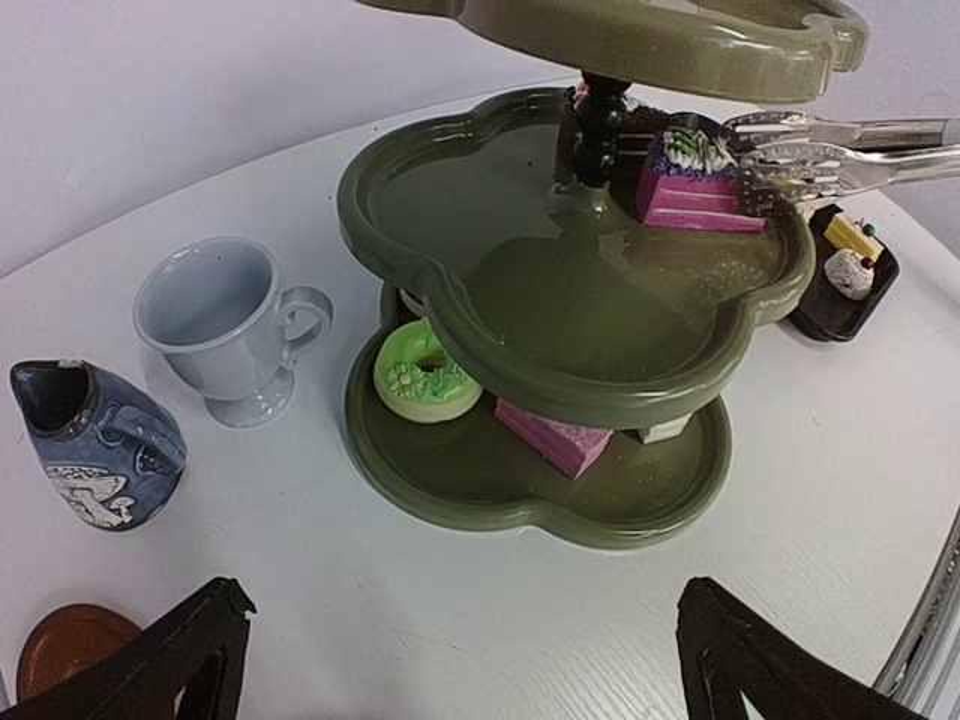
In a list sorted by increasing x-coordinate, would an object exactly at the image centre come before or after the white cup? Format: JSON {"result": "after"}
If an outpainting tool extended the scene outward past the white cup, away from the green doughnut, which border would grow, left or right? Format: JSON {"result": "left"}
